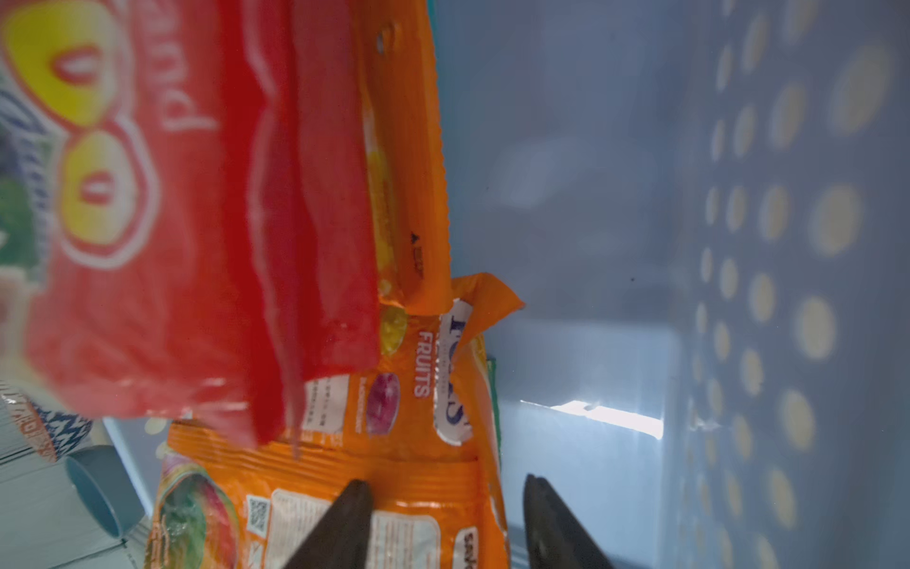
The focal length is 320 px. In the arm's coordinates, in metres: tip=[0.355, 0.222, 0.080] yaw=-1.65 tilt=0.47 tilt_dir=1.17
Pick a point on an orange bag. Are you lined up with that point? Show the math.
Orange bag: pixel (241, 502)
Where the gripper would land: (509, 378)
Error right in the picture ≈ -0.071 m
Error up in the picture ≈ -0.020 m
Picture right, in the arm's axes = (cos(yaw), sin(yaw)) = (cos(-1.65), sin(-1.65)) = (-0.079, -0.997)
Picture up, in the arm's axes = (-sin(yaw), cos(yaw)) = (0.997, -0.079)
Move = error right · picture right + error up · picture up = -0.071 · (-0.079, -0.997) + (-0.020) · (0.997, -0.079) = (-0.014, 0.072) m
Target = tip + move = (0.355, 0.222) + (-0.014, 0.072) = (0.341, 0.294) m
Length of the move = √((-0.014)² + 0.072²) = 0.073 m
Lined up (within 0.02 m)? 0.073 ≥ 0.02, so no
